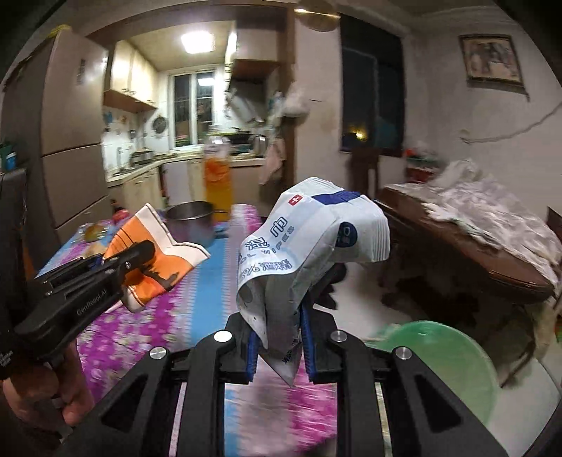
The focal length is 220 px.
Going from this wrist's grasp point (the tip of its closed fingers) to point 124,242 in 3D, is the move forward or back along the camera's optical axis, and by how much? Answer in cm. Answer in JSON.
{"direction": "forward", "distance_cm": 2.2}

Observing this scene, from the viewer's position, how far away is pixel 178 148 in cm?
307.2

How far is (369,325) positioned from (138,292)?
129.1 cm

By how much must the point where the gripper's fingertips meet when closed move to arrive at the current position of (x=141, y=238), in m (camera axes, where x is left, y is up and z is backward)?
(0.124, 0.037, -0.033)

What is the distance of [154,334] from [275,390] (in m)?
0.204

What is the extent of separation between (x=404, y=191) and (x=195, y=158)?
273.6 cm

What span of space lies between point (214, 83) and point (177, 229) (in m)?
3.554

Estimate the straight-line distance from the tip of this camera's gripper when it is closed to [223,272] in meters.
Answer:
0.328

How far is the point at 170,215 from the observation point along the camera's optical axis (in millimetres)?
529

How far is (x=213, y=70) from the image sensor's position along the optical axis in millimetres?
2600

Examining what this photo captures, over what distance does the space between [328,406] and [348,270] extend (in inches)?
61.74

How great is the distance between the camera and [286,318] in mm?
92

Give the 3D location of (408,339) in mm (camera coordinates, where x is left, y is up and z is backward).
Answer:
(-212, -165, -284)

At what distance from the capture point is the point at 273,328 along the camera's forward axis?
0.095 meters

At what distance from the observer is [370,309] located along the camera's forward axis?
1267 millimetres

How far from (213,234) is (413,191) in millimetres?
1039

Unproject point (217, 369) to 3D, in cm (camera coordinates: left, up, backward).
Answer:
(2.1, -4.3, -6.0)

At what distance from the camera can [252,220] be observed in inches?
26.76

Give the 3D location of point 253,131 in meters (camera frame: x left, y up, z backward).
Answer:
(0.323, 1.307, -2.365)

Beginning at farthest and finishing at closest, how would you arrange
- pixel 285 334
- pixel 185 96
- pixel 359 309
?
pixel 185 96, pixel 359 309, pixel 285 334

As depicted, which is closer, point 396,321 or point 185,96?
point 396,321

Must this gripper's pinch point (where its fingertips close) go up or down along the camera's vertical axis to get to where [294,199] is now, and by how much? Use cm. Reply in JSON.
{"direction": "up", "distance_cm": 5.6}

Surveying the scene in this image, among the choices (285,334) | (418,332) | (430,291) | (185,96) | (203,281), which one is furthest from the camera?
(185,96)

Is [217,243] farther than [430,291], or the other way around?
[430,291]

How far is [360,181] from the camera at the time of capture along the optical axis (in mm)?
1587

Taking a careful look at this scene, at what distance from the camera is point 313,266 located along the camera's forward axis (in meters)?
0.086

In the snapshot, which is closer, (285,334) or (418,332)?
(285,334)
